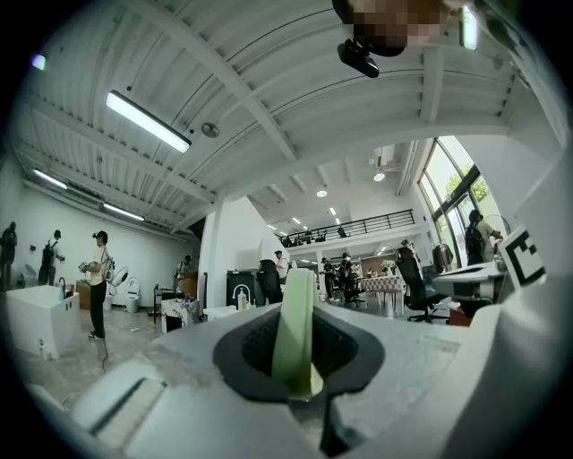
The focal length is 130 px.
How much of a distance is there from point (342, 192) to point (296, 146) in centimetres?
618.7

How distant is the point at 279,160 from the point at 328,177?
560.5 centimetres

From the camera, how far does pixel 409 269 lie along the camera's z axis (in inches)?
56.41

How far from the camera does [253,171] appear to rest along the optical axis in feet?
6.629

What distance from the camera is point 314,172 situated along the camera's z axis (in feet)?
21.066

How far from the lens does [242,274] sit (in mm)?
1978

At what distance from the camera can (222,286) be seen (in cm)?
190.7

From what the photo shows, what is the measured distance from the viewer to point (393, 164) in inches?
179.40

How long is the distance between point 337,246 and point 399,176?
184.32 inches

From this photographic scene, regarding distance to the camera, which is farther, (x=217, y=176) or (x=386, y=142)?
(x=217, y=176)

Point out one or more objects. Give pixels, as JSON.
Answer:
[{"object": "soap dish", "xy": [295, 333]}]

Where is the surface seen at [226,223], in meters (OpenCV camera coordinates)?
(-1.117, -0.169, 2.247)

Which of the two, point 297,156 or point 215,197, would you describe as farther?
point 215,197

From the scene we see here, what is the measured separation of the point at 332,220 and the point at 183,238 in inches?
283.50

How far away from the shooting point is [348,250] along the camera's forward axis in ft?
23.143

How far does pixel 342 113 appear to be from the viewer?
3.831 ft

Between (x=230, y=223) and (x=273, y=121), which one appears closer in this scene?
(x=273, y=121)

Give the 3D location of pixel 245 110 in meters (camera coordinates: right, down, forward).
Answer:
(-0.488, -1.346, 1.138)
